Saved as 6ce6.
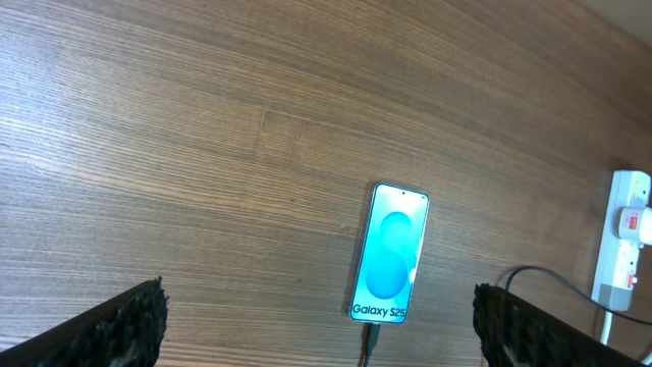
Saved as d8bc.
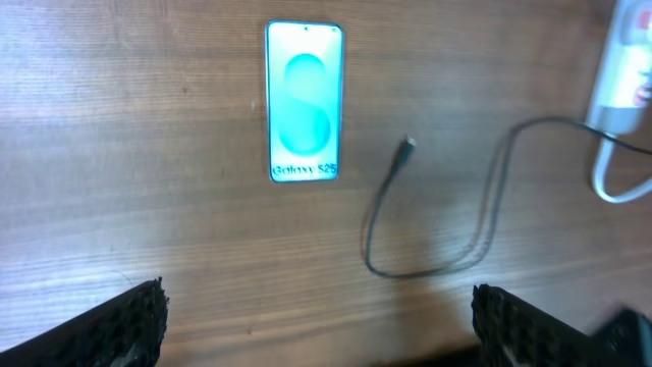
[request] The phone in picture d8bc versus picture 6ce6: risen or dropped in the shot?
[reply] risen
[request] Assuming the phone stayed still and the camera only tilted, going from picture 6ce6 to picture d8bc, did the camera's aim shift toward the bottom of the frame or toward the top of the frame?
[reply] toward the bottom of the frame
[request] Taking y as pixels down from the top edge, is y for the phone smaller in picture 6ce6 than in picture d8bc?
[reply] no
